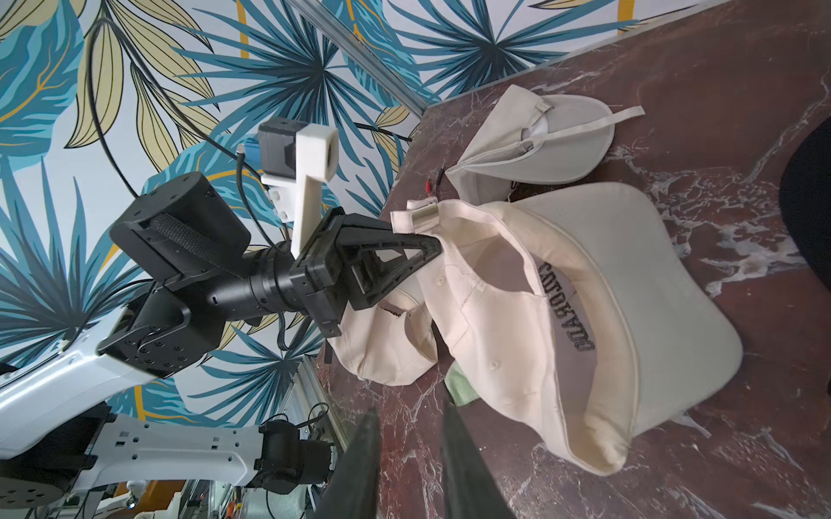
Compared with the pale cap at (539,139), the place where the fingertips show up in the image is lower.
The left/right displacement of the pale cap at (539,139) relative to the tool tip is 17.6 centimeters right.
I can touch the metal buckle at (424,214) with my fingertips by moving 1.1 centimeters right, 1.4 centimeters up and 15.2 centimeters forward.
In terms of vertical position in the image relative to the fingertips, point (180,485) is further down.
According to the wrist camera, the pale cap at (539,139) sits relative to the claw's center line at 4.2 centimeters up.
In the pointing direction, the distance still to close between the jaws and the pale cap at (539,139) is 36.3 centimeters.
